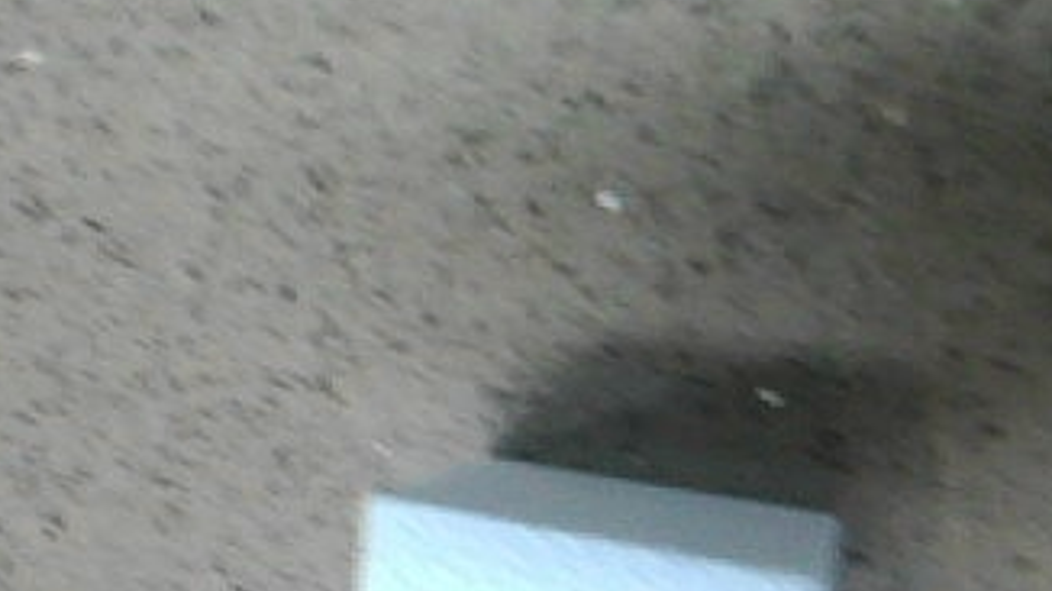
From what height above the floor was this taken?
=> Approx. 26.0 cm.
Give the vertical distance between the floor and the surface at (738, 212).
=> Approx. 0.0 cm.
